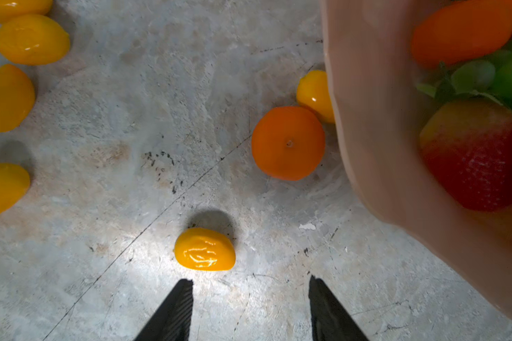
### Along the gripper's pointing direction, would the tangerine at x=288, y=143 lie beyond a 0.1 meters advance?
no

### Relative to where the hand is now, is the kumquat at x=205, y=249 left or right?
Confirmed: left.

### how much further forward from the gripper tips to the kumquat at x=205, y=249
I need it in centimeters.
4.2 centimeters.

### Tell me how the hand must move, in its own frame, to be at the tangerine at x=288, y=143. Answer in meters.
Measured from the fingertips in the end effector's frame, the tangerine at x=288, y=143 lies 0.024 meters to the right, 0.036 meters up and 0.058 meters forward.

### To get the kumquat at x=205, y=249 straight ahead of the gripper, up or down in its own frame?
For pointing at the kumquat at x=205, y=249, the required vertical shift in gripper coordinates is down.

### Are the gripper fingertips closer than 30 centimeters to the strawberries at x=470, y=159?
yes

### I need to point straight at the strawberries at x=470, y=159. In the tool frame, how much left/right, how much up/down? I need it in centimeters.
Aligning the claw with the strawberries at x=470, y=159 in the gripper's frame takes 11.3 centimeters to the right and 3.4 centimeters up.

